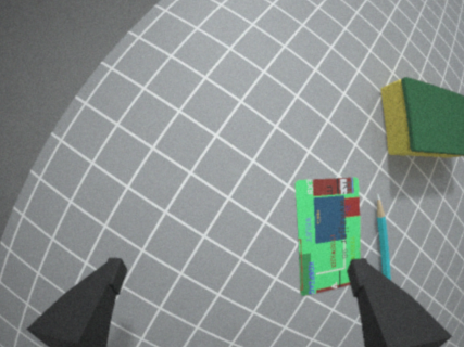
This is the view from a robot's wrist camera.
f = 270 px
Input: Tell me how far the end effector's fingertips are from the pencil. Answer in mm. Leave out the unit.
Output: 139
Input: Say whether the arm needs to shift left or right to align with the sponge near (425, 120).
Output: right
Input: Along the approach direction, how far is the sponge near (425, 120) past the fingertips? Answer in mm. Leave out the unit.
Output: 103
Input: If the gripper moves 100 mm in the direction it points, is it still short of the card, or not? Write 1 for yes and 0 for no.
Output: 0
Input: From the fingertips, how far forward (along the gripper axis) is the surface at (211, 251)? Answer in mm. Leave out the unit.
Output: 40
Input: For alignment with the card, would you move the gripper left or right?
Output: right
